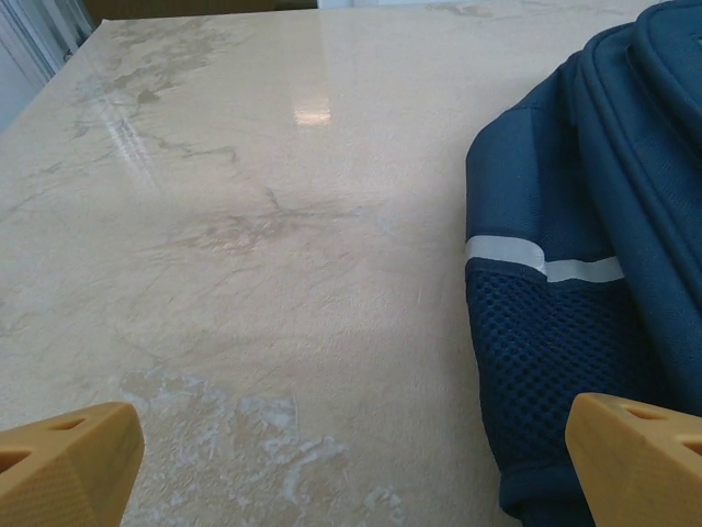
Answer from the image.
Is pixel (690, 215) nearer to the point the photo was taken from than pixel (95, 46)? Return JSON.
=> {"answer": true}
Is pixel (626, 143) nearer to the point the photo was taken from than pixel (169, 213)? Return JSON.
=> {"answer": true}
Is pixel (190, 323) nearer to the point the photo was taken from than pixel (459, 177)? Return JSON.
=> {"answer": true}
how about pixel (619, 446), is it farther than 3cm from the camera
Return JSON.
=> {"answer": true}
dist pixel (169, 213) to pixel (619, 446) (centimeters)? No need to be exact. Return JSON.
=> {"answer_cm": 21}
